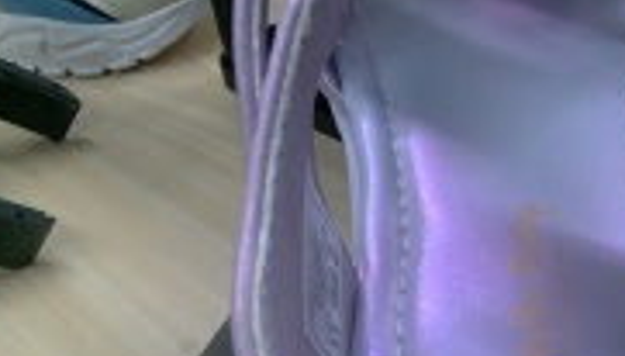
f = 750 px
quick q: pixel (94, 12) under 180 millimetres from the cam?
No
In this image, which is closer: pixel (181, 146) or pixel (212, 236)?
pixel (212, 236)
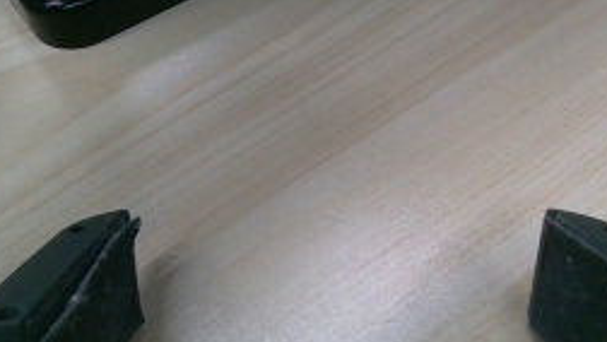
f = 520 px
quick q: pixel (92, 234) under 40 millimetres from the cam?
No
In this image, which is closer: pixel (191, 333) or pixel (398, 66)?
pixel (191, 333)
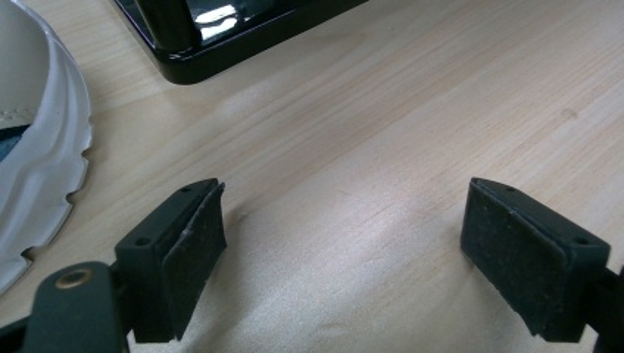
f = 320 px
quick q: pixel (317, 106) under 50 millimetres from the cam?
No
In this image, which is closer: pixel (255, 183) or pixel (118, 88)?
pixel (255, 183)
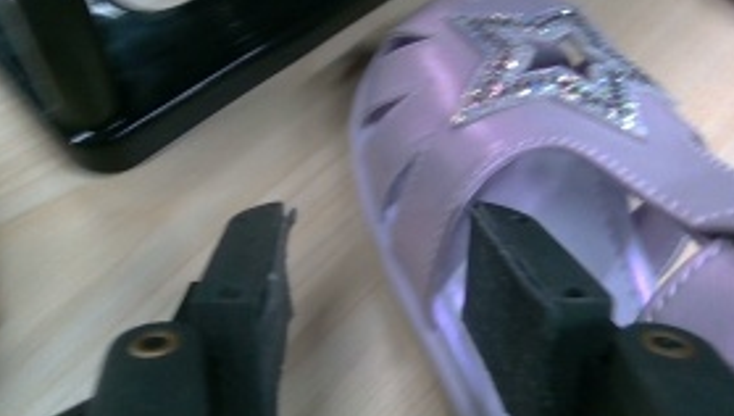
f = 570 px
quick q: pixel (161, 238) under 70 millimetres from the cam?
No
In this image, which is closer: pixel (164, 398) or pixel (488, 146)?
pixel (164, 398)
